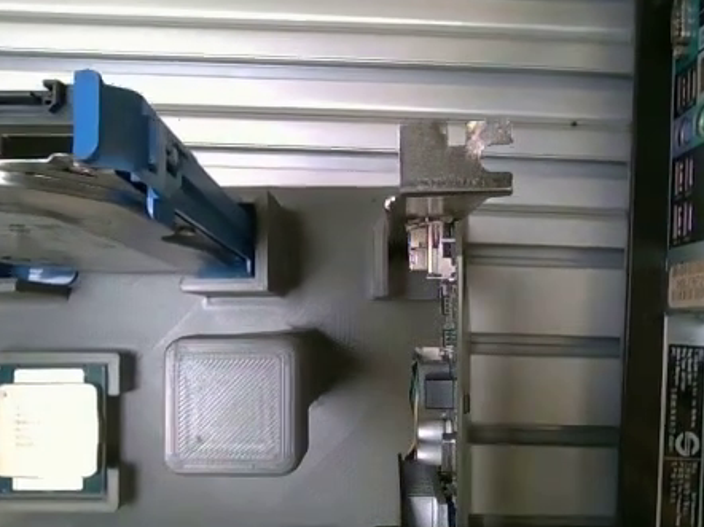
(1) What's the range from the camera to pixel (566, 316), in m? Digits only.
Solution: 0.274
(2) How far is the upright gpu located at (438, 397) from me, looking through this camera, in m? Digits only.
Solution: 0.140
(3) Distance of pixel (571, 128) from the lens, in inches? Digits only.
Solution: 11.1
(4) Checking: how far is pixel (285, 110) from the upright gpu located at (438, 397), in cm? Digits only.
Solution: 18.4
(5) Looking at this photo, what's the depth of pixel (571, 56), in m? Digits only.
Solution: 0.285
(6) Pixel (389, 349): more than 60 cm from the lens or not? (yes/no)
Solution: no
